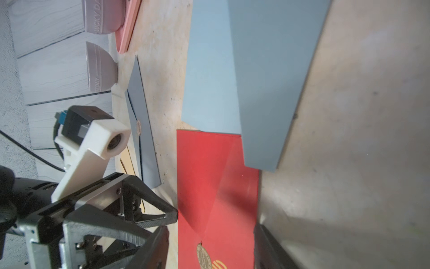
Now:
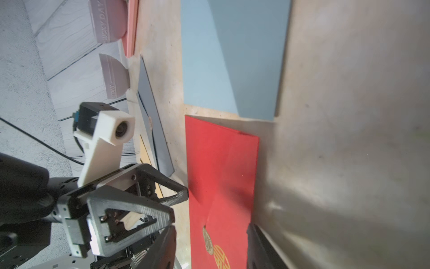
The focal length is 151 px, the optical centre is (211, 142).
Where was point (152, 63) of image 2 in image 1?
[149, 69]
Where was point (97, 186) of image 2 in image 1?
[77, 204]
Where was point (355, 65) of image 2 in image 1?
[365, 151]
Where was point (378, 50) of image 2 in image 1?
[387, 146]
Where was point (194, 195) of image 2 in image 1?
[184, 215]
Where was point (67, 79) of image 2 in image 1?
[43, 60]
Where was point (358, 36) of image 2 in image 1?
[370, 127]
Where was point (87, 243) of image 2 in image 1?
[56, 265]
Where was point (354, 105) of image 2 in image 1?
[359, 184]
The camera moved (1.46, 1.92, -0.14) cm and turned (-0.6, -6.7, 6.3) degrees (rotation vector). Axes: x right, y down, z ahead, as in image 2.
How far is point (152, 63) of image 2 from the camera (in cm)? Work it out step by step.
Match in image 1: (149, 69)
Lens distortion: small, but non-square pixels can throw off triangulation
Depth ≈ 22.8 cm
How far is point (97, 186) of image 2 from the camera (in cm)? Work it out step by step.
Match in image 1: (77, 204)
Lens distortion: small, but non-square pixels can throw off triangulation
Depth ≈ 14.7 cm
